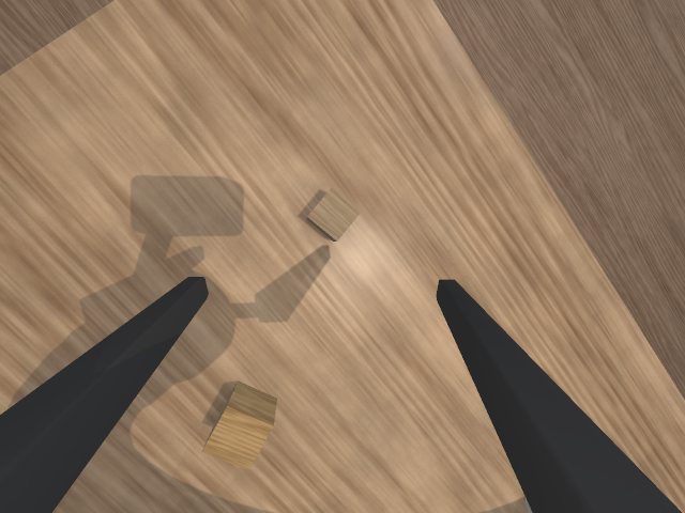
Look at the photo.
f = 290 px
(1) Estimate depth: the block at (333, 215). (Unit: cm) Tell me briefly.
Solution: The depth is 21.6 cm.
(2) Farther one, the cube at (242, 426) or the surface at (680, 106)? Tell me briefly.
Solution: The farther one is the surface at (680, 106).
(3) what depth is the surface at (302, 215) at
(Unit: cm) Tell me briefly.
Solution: I'd say 24.1 cm.
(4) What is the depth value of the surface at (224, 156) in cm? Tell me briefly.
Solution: Roughly 22.9 cm.
